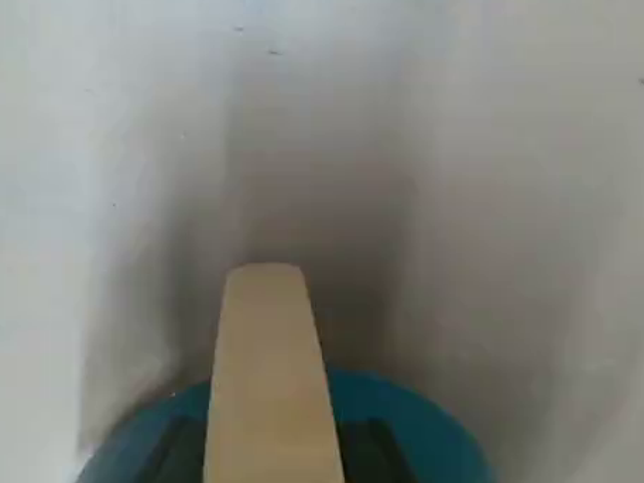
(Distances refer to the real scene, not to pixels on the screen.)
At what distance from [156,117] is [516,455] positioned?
0.260m

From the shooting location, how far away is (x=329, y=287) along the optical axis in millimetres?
253

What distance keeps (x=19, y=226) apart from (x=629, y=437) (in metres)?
0.338

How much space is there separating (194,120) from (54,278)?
93 millimetres

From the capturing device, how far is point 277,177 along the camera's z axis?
23.3 cm

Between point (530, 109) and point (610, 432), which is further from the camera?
point (610, 432)

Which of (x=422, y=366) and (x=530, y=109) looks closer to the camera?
(x=530, y=109)

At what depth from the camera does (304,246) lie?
9.63 inches

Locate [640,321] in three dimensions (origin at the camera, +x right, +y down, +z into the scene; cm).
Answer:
(16.6, 4.2, 28.4)

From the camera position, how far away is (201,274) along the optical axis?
0.796ft

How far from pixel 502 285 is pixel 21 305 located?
22.1cm

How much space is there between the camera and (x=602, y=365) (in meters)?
0.291

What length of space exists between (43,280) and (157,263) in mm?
50

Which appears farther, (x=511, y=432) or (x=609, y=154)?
(x=511, y=432)

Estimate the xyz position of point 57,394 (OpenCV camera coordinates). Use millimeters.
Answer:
(-126, 73, 253)

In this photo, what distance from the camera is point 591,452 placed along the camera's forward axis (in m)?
0.312

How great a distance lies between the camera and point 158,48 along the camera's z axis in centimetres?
21.0

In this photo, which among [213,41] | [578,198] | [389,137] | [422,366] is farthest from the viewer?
[422,366]

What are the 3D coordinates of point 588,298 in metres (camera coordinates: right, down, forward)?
(0.134, 0.029, 0.274)

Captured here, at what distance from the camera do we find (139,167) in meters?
0.223

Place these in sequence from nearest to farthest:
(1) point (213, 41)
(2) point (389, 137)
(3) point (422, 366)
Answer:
(1) point (213, 41) → (2) point (389, 137) → (3) point (422, 366)

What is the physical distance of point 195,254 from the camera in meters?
0.239

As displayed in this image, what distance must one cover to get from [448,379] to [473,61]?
0.154 metres
